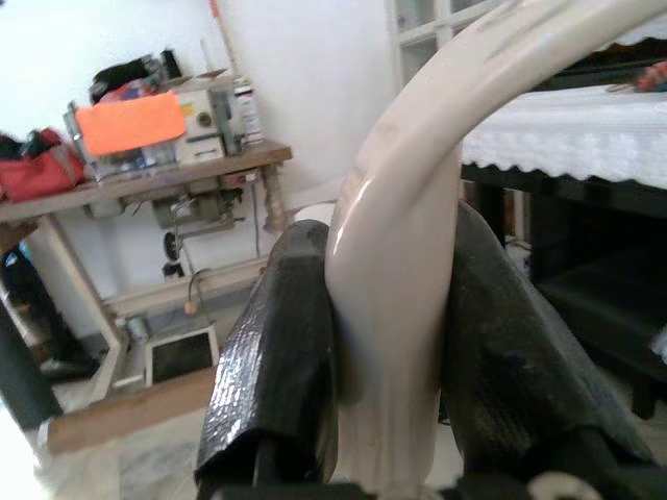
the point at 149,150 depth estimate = 132.4 cm
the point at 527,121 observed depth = 82.2 cm
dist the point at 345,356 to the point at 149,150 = 141.7 cm
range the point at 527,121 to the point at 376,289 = 88.1 cm
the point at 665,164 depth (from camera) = 59.5 cm
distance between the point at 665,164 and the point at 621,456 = 68.8 cm
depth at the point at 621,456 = 7.1 cm
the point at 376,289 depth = 6.3 cm
